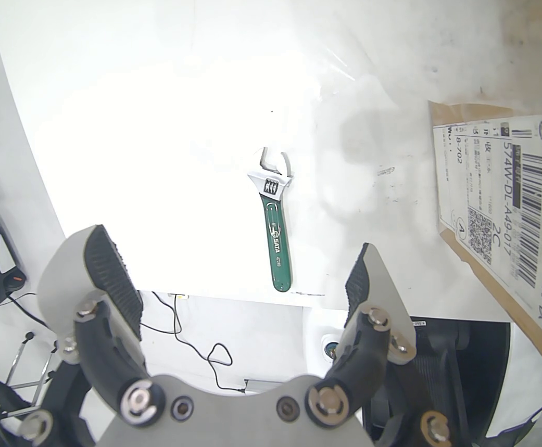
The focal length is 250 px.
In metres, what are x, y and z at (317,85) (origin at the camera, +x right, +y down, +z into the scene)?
(0.037, -0.113, 0.210)

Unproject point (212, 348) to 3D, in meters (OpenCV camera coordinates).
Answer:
(-0.294, 0.642, 1.213)

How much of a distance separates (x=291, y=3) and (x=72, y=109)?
257 mm

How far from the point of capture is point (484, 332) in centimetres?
61.6

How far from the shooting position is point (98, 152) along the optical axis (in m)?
0.27

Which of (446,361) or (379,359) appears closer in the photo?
(379,359)

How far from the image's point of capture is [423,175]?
219 millimetres

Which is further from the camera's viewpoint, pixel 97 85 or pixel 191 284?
pixel 191 284

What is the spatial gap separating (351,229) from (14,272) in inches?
81.58

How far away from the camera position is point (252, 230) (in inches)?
10.57

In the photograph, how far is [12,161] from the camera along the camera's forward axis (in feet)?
3.58

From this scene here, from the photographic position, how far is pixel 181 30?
8.35 inches

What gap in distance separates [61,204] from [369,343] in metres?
0.41

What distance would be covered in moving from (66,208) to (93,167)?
9.4 centimetres

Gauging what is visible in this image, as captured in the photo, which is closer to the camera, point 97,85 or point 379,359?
point 379,359

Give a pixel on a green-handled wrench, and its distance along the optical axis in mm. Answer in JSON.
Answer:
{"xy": [274, 227], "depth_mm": 255}

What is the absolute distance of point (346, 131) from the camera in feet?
0.72

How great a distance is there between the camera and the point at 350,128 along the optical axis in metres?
0.22
